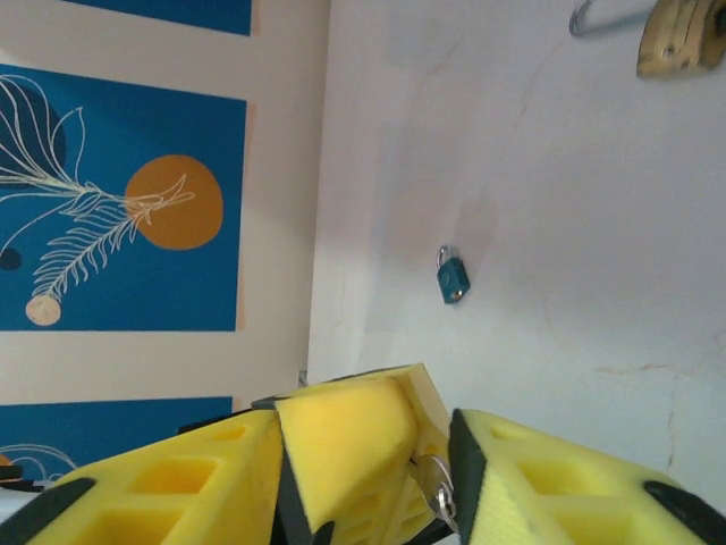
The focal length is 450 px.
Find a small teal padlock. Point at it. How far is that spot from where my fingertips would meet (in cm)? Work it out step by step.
Where the fingertips would meet: at (367, 432), depth ≈ 9.4 cm
Small teal padlock: at (452, 276), depth ≈ 31.0 cm
Forward = object depth − fingertip depth = 31.0 − 9.4 = 21.6 cm
Right of the fingertips ≈ 6.2 cm
Down from the fingertips ≈ -3.1 cm
Distance = √(forward² + right² + down²) = √(21.6² + 6.2² + (-3.1)²) = 22.7 cm
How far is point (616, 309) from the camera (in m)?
0.19
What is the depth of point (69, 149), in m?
0.71
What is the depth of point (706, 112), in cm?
15.9
